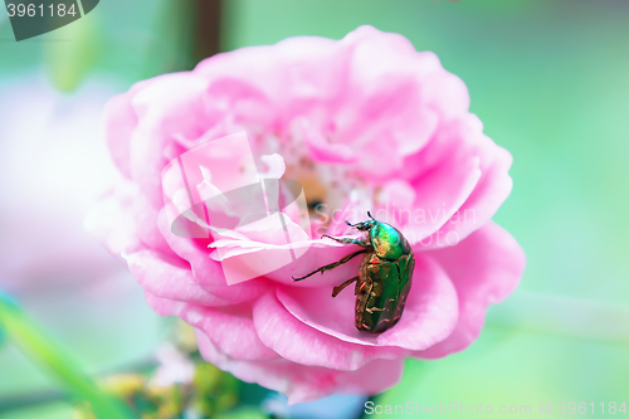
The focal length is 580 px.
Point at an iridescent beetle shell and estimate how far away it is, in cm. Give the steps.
Location: (378, 276)
Edges: (376, 332), (379, 222)
Size in pixels = √((379 - 376)² + (332 - 222)²) = 110 px
Physical size ≈ 1.5 cm
Depth = focal length × physical size / size in pixels = 580 × 1.5 / 110 = 7.9 cm
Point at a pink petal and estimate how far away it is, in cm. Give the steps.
Location: (306, 375)
Edges: (203, 355), (396, 383)
Size in pixels = √((396 - 203)² + (383 - 355)²) = 195 px
Physical size ≈ 3.0 cm
Depth = focal length × physical size / size in pixels = 580 × 3.0 / 195 = 8.9 cm
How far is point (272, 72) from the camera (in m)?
0.098
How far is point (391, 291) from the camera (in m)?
0.080
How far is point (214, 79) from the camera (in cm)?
9.6
